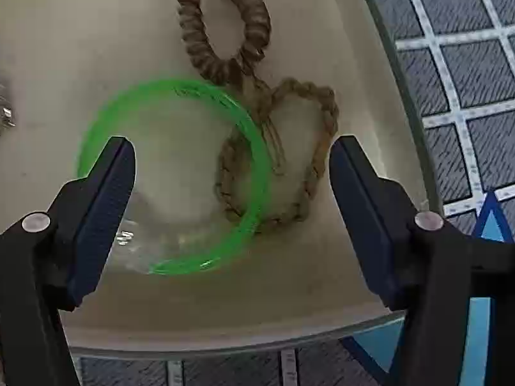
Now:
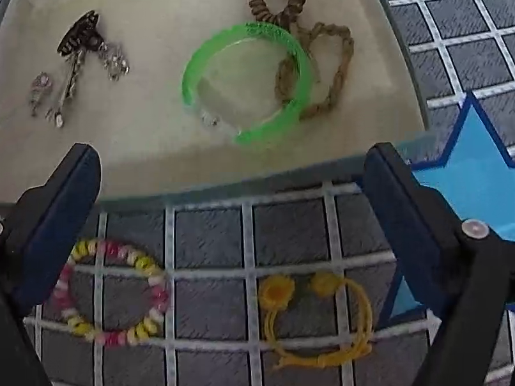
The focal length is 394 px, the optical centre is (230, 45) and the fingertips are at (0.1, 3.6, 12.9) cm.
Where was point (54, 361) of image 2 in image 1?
out of view
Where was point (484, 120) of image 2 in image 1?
[503, 231]
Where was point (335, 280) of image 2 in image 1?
out of view
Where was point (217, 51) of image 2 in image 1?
[134, 112]
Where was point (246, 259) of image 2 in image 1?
out of view
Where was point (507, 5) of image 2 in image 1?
out of view
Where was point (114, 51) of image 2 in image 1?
out of view
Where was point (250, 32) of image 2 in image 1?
[182, 90]
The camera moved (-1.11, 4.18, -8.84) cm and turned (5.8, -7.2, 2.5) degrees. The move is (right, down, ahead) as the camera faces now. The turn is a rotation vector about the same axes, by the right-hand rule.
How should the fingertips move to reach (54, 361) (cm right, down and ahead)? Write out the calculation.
In image 1: out of view, so can't triangulate
Depth by eye ≈ 15.4 cm
Right of the camera ≈ -10.1 cm
Down from the camera ≈ 18.2 cm
From the fingertips = (right, down, depth) − fingertips = (-10.1, 18.2, 15.4) − (0.1, 3.6, 12.9) = (-10.2, 14.6, 2.5) cm
Would closing now pinch that exact spot? no
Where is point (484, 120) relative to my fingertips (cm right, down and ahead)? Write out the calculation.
In image 1: (503, 231)
Lens distortion: too large to triangulate
Depth by eye ≈ 18.5 cm
Right of the camera ≈ 14.3 cm
Down from the camera ≈ 4.2 cm
From the fingertips = (right, down, depth) − fingertips = (14.3, 4.2, 18.5) − (0.1, 3.6, 12.9) = (14.2, 0.6, 5.6) cm
Would closing now pinch that exact spot? no
